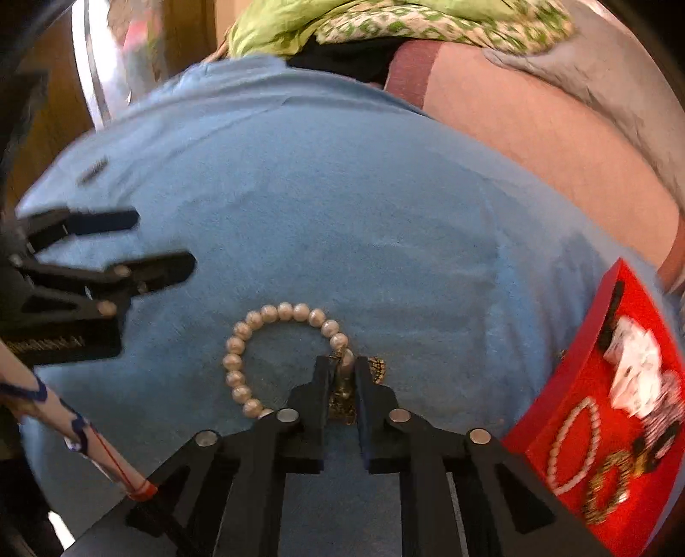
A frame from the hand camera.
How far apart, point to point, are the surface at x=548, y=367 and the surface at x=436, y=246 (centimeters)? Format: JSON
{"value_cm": 12.0}
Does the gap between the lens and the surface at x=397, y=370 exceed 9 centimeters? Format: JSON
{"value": true}
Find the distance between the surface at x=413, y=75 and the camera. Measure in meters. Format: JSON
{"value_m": 0.351}
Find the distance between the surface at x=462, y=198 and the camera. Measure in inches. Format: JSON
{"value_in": 8.5}
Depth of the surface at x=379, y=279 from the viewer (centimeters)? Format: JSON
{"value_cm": 15.8}
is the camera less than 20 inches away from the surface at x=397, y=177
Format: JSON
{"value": true}
